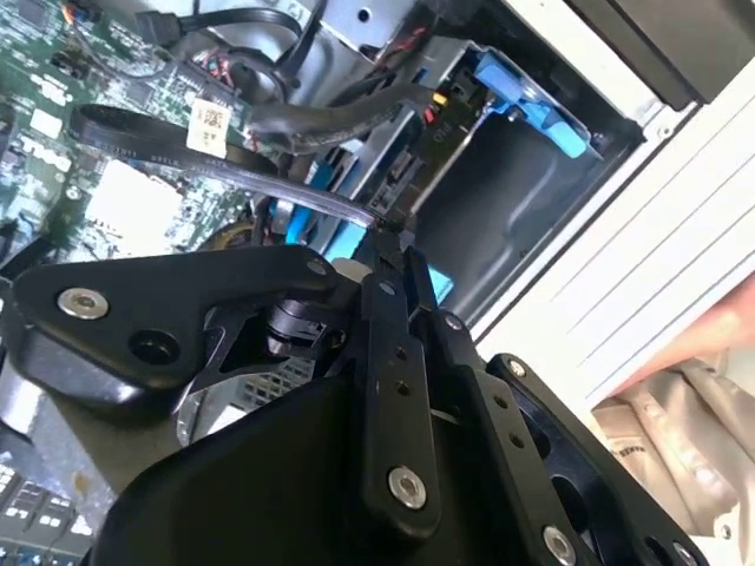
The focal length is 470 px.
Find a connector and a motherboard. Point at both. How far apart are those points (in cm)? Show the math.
Connector: at (158, 28), depth ≈ 22.7 cm
Motherboard: at (98, 206), depth ≈ 28.7 cm
Difference across the image ≈ 10.2 cm
Depth difference = 28.7 − 22.7 = 6.0 cm
Distance = √(difference across the image² + depth difference²) = √(10.2² + 6.0²) = 11.8 cm
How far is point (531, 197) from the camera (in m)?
0.207
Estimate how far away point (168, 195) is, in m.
0.292
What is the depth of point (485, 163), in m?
0.254
